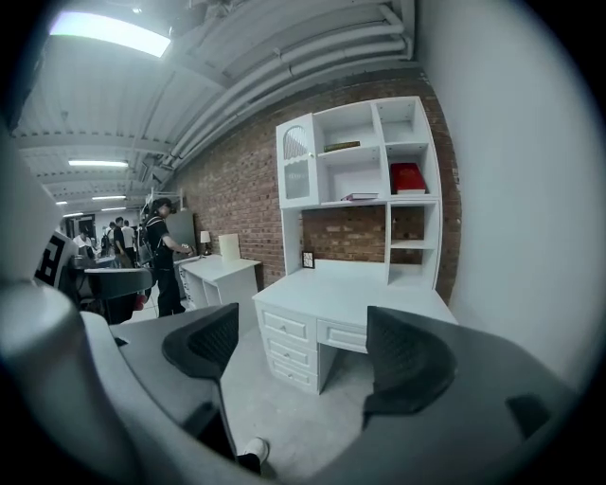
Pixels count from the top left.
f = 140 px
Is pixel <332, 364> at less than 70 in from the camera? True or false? true
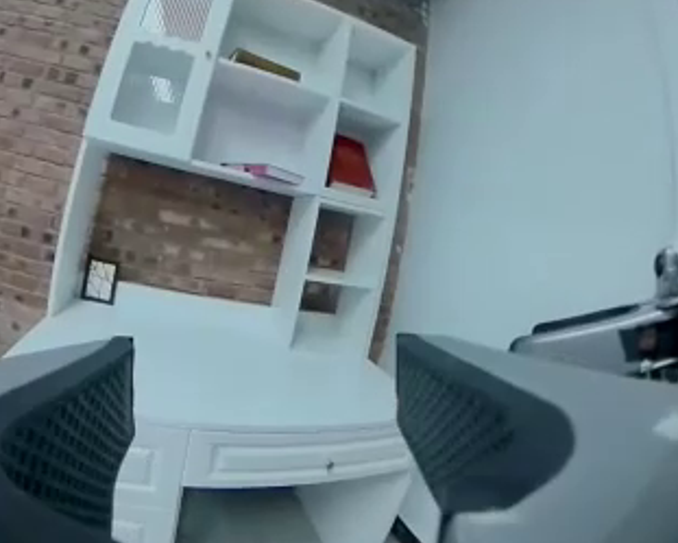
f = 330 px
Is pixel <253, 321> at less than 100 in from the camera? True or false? true
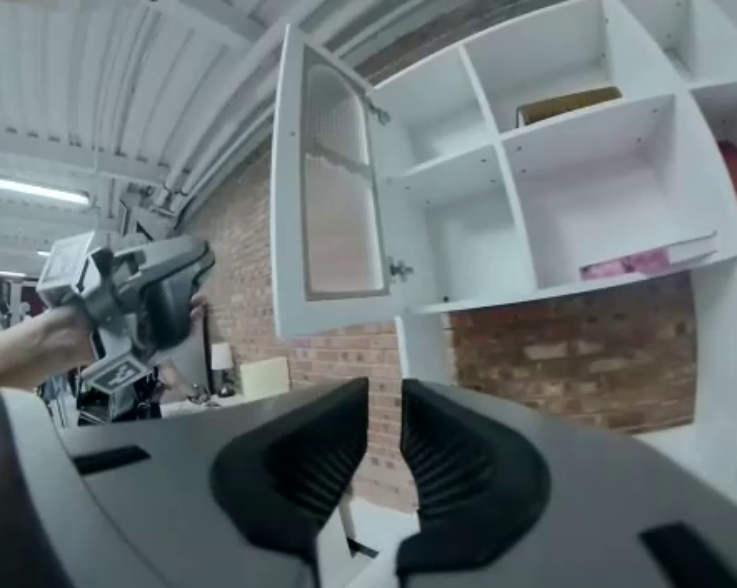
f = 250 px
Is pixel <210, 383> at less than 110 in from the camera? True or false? true
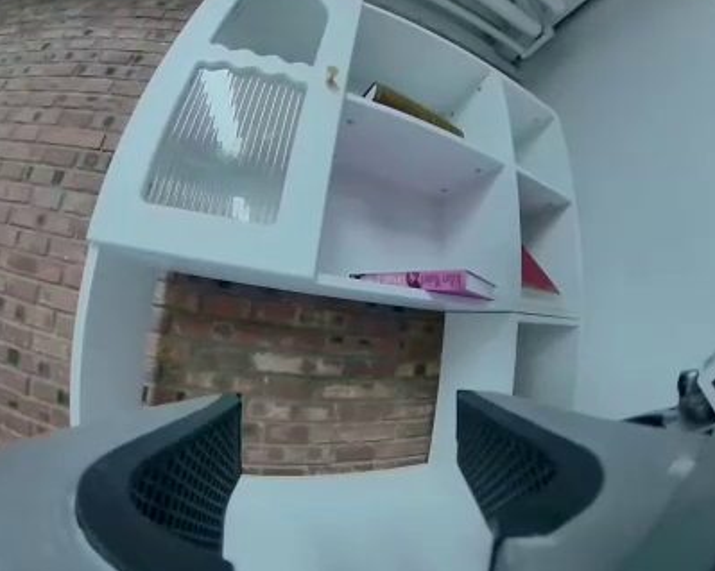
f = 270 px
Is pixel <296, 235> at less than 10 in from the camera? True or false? false
